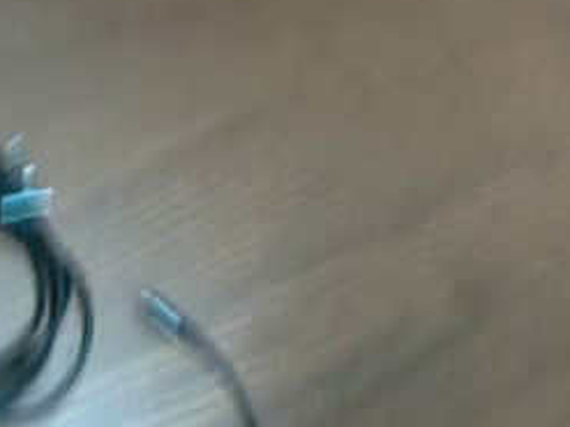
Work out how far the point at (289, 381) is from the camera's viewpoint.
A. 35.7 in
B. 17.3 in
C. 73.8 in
B
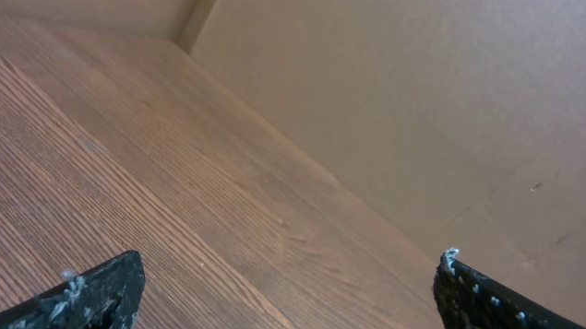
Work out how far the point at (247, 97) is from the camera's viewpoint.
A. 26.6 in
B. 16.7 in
A
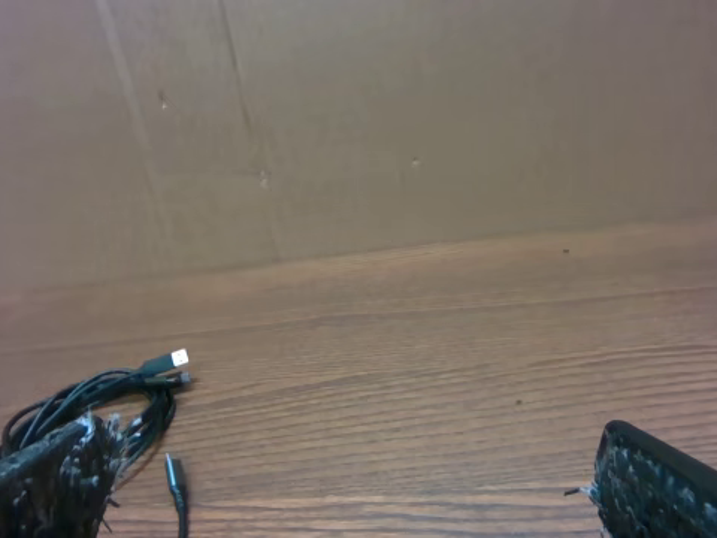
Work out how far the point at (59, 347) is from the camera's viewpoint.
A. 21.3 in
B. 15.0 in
A
